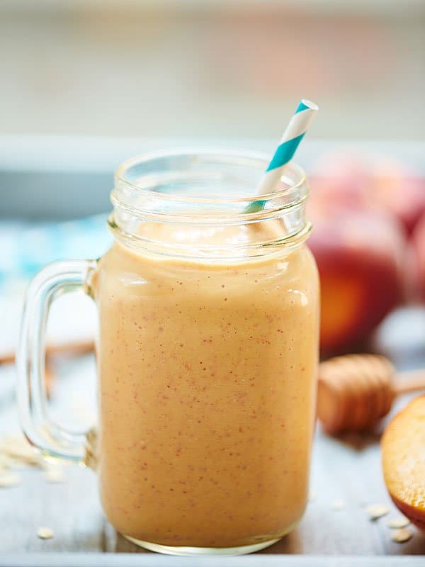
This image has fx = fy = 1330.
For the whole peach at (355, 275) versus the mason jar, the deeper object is the whole peach.
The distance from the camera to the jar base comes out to 45.6 centimeters.
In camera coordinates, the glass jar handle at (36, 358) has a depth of 47.7 centimeters.
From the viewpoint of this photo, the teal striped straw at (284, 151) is 44.7 centimeters away.
